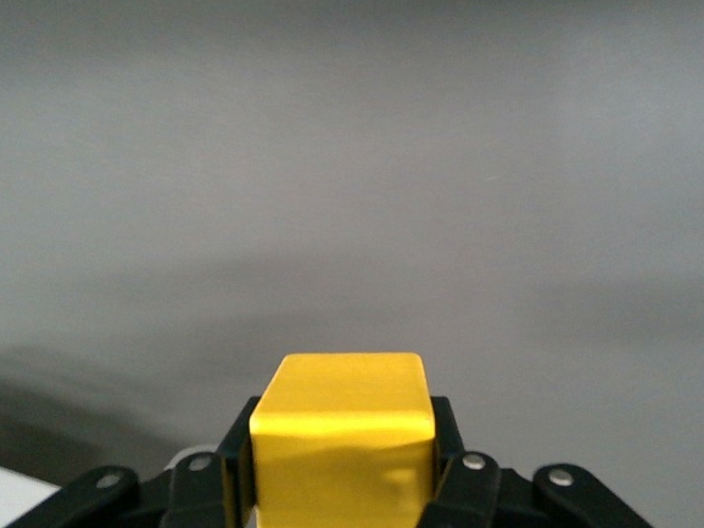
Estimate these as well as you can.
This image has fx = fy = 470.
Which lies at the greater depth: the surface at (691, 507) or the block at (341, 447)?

The surface at (691, 507).

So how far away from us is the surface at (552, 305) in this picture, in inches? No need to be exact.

It's roughly 16 inches from the lens.

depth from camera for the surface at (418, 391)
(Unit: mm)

Close to 149 millimeters.

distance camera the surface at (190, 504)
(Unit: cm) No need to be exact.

The surface at (190, 504) sits about 10 centimeters away.

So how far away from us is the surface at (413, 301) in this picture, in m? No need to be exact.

Roughly 0.43 meters.

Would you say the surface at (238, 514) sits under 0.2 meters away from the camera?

yes

